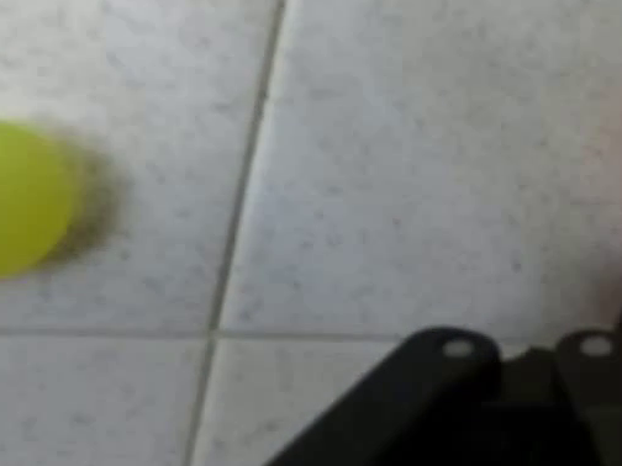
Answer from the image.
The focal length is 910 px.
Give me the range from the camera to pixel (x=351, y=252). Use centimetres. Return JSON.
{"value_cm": 15.2}
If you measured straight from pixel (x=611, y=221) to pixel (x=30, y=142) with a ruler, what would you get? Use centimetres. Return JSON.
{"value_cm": 9.7}
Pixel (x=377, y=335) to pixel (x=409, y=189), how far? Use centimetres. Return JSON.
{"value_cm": 2.8}
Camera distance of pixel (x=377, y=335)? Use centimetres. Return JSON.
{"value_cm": 16.0}
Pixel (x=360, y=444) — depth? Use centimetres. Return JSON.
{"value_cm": 10.6}
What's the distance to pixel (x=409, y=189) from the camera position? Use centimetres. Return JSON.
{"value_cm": 14.9}
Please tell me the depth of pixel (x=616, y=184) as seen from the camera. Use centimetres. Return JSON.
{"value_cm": 15.9}
